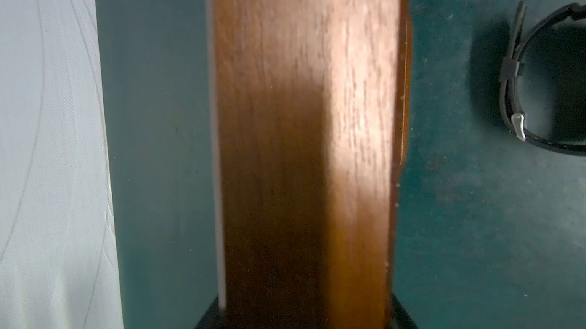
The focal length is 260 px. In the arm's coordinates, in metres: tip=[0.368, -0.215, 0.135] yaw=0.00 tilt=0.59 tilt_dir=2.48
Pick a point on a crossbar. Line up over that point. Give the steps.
Crossbar: pixel (306, 128)
Going straight down, the gripper lands at: (303, 296)
Error right in the image ≈ 0.014 m
Error up in the image ≈ 0.059 m
Image right, in the arm's axes = (cos(yaw), sin(yaw)) = (cos(0.00), sin(0.00)) = (1.000, 0.000)
Image up, in the arm's axes = (-sin(yaw), cos(yaw)) = (0.000, 1.000)
Move = error right × image right + error up × image up = 0.014 × (1.000, 0.000) + 0.059 × (0.000, 1.000) = (0.014, 0.059) m
Target = tip + move = (0.368, -0.215) + (0.014, 0.059) = (0.382, -0.156) m
Length of the move = √(0.014² + 0.059²) = 0.061 m
Lined up already (within 0.02 m)? 0.061 ≥ 0.02, so no
